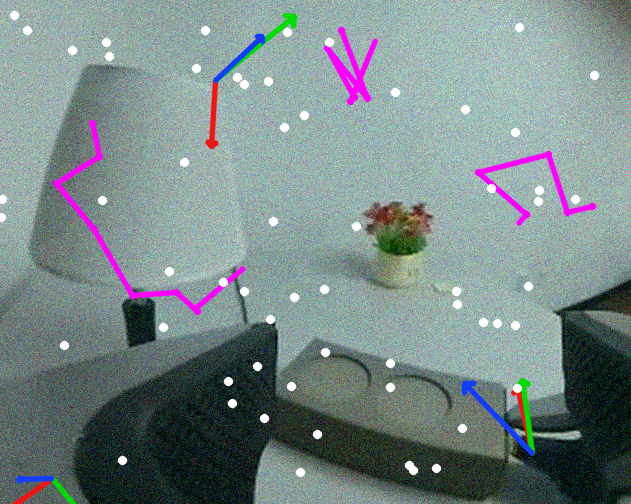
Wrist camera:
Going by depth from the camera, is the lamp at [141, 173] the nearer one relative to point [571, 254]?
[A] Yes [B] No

A

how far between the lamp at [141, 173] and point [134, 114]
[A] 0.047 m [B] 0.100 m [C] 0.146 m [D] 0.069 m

A

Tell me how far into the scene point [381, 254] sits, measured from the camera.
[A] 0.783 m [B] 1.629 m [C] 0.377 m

A

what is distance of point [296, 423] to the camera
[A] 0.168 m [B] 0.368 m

B

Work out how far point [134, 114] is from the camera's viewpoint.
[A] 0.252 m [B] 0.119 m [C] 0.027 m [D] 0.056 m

A

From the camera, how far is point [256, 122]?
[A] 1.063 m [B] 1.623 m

A

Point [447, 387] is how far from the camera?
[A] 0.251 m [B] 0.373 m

B

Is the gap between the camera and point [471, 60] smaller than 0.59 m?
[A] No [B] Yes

A

